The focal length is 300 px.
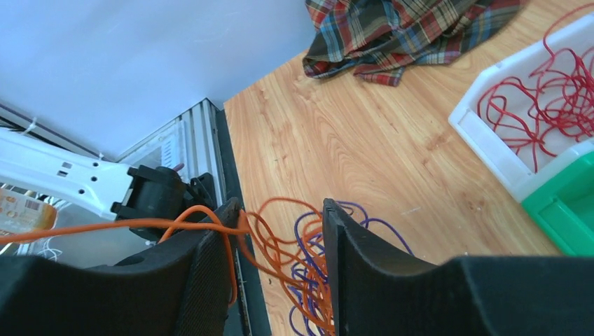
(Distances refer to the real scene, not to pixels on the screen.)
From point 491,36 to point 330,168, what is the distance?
0.940ft

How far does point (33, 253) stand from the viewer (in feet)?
2.224

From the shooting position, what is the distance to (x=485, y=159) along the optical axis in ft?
1.018

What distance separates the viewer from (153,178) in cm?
37.4

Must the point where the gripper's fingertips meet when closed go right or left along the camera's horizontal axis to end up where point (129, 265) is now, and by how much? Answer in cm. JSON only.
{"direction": "left", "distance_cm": 3.2}

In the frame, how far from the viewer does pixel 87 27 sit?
504mm

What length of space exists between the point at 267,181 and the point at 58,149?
0.877 ft

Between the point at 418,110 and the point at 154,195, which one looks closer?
the point at 154,195

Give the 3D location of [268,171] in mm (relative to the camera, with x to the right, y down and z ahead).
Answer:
(-41, 8, 484)

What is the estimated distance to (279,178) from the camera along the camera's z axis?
0.466 metres

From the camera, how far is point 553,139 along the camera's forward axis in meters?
0.313

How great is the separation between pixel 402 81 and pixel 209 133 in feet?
1.217

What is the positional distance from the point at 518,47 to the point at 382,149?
0.219 meters

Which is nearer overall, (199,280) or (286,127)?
(199,280)

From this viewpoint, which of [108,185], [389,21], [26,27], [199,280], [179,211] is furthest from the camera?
[26,27]

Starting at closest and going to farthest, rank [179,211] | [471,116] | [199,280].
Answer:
[199,280]
[471,116]
[179,211]

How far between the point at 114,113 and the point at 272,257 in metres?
0.483

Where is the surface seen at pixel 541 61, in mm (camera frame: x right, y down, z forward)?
(246, -105, 297)

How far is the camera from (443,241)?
0.321m

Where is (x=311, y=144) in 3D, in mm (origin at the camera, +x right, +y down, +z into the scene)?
(27, -34, 470)

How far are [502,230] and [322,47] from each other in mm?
372

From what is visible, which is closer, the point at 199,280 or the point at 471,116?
the point at 199,280

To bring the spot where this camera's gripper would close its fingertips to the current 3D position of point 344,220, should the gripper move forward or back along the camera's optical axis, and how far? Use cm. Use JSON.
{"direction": "back", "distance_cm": 3.7}

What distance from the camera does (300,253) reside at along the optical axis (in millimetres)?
389

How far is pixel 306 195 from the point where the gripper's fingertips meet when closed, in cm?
28.1

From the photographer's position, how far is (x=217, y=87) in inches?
25.82

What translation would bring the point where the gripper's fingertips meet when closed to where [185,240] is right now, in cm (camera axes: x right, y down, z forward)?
(-2.7, 0.3, -5.8)
